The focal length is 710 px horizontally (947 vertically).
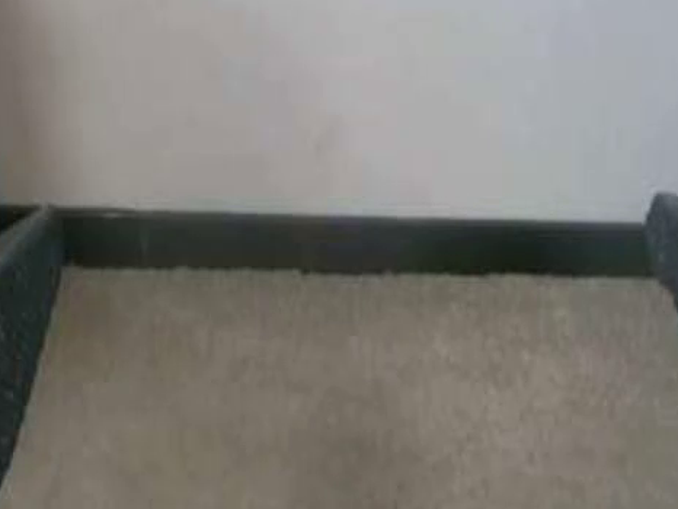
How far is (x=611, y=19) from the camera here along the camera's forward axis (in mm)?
711

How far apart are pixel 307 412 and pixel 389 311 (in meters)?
0.145

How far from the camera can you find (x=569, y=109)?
748mm

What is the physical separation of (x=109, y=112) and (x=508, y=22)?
1.313 ft

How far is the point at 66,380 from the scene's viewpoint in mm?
638

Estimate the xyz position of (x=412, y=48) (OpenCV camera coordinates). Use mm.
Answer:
(71, -153, 696)

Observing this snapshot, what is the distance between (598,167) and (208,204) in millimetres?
423

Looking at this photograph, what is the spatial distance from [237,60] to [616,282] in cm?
47.7

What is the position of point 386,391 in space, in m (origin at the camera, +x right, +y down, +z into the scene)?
(0.043, 0.097, 0.678)

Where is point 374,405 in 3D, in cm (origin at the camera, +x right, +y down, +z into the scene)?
(3.1, 10.4, 66.5)

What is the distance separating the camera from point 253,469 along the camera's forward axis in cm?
60.1

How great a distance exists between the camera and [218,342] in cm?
69.7

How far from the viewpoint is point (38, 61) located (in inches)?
25.73

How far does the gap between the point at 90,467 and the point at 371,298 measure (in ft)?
1.047

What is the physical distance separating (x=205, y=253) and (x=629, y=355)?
0.449m

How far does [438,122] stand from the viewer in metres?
0.734

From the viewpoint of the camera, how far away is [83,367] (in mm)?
652

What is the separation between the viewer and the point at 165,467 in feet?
1.939
